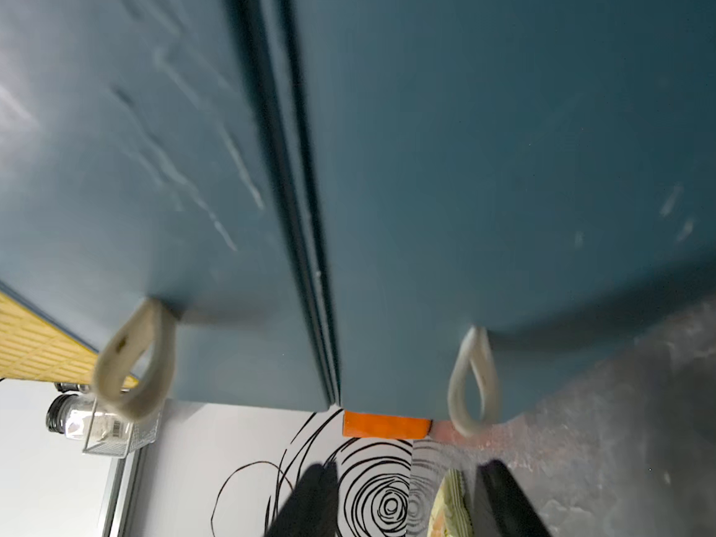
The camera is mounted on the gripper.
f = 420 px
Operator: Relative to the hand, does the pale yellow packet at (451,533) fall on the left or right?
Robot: right
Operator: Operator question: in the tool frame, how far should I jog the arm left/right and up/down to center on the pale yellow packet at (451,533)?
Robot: right 0.9 inches, then down 5.6 inches
